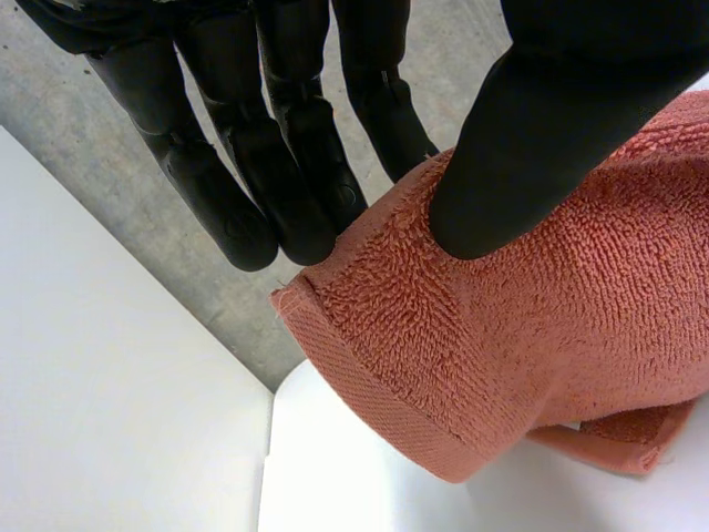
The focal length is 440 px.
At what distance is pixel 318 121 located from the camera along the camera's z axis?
0.133m

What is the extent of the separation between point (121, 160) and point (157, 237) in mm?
109

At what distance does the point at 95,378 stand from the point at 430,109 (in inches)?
20.02

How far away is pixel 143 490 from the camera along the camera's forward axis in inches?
13.64

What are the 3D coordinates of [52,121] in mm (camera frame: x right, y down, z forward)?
(-379, -186, 539)

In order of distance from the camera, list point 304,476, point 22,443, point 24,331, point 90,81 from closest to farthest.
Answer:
point 22,443 → point 24,331 → point 304,476 → point 90,81

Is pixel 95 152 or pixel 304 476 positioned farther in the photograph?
pixel 95 152

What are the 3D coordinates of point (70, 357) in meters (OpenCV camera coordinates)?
(-0.251, 0.077, 0.380)

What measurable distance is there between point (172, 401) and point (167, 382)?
24mm

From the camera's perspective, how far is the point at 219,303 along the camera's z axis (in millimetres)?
628

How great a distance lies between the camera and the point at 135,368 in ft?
1.436

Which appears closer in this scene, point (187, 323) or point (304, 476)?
point (304, 476)

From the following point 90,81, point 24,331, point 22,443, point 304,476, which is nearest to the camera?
point 22,443

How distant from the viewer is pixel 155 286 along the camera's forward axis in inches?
22.72

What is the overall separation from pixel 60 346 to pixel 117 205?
10.04 inches

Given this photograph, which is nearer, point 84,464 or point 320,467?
point 84,464

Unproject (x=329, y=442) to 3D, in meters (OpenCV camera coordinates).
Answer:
(-0.026, 0.173, 0.434)

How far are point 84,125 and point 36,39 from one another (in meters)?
0.105

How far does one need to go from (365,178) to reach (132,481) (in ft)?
1.446

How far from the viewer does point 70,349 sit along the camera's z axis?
0.385m

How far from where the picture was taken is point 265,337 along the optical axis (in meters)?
0.650

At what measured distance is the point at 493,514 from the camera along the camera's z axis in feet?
0.823

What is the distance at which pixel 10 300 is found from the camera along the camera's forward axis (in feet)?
1.209
